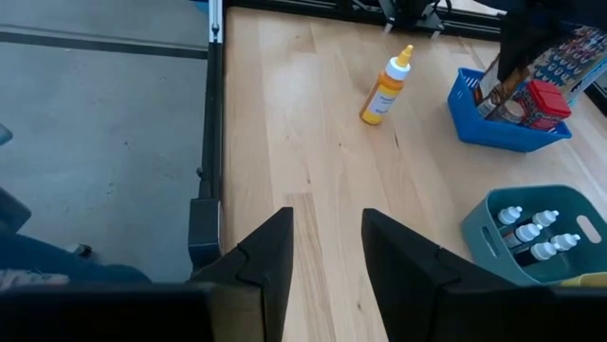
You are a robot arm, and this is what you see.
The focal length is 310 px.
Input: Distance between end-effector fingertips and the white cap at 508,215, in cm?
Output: Approximately 33.9 cm.
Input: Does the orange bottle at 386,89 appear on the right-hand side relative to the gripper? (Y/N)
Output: Y.
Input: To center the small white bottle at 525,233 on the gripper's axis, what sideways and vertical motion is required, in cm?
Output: Right by 24.6 cm, down by 13.6 cm.
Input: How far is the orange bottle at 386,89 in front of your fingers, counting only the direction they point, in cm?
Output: Approximately 30.7 cm.
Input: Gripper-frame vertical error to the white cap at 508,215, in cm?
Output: Down by 11.9 cm.
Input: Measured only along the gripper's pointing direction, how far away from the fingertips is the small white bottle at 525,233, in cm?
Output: Approximately 20.7 cm.
